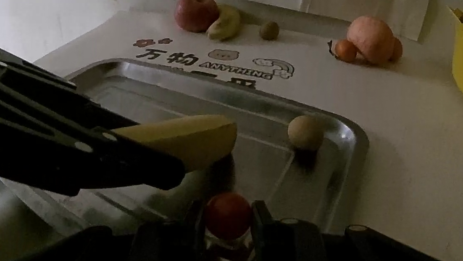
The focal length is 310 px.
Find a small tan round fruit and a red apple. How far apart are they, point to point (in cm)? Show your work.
Small tan round fruit: at (304, 131), depth ≈ 23.2 cm
Red apple: at (197, 9), depth ≈ 43.8 cm
Difference in the image plane ≈ 21.1 cm
Depth difference = 43.8 - 23.2 = 20.6 cm
Distance = √(difference in the image plane² + depth difference²) = √(21.1² + 20.6²) = 29.5 cm
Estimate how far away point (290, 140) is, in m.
0.240
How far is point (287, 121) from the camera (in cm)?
27.1
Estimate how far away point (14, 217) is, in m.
0.188
